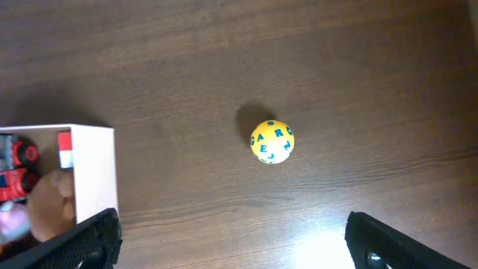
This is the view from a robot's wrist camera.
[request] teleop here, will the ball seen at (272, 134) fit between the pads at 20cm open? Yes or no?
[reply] Yes.
